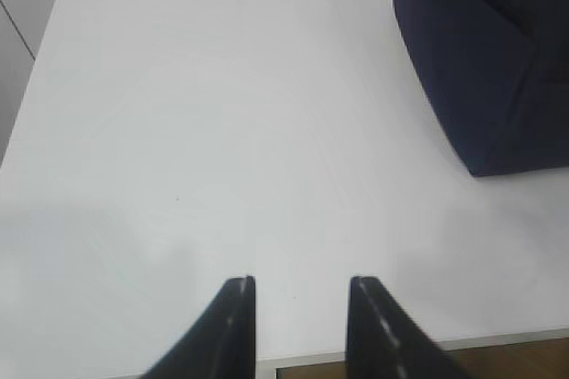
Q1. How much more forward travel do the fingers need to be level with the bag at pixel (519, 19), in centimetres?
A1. 21.6 centimetres

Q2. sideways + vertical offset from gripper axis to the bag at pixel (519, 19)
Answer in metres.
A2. 0.124 metres to the right; 0.045 metres up

